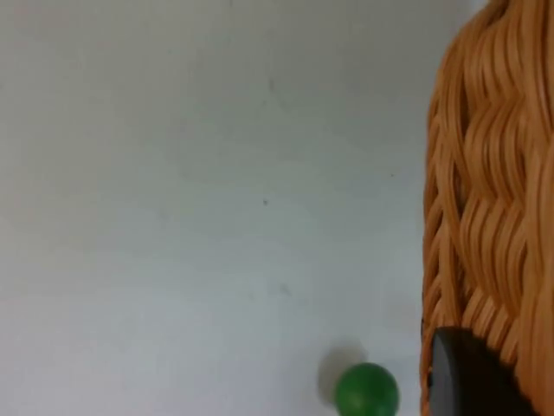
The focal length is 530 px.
Q: Estimate depth: the green ball at pixel (x=368, y=391). (Unit: centimetres) A rough figure will do. Answer in JSON.
A: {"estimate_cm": 35}
Q: Estimate depth: point (x=230, y=25). (Unit: centimetres) A rough figure will do. Answer in JSON.
A: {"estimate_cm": 31}
Q: Estimate depth: point (x=294, y=386). (Unit: centimetres) A rough figure will do. Answer in JSON.
A: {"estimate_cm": 36}
Q: Estimate depth: point (x=35, y=366). (Unit: centimetres) A rough figure will do. Answer in JSON.
A: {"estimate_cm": 27}
Q: Estimate depth: point (x=241, y=371). (Unit: centimetres) A rough figure will do. Answer in JSON.
A: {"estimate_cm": 34}
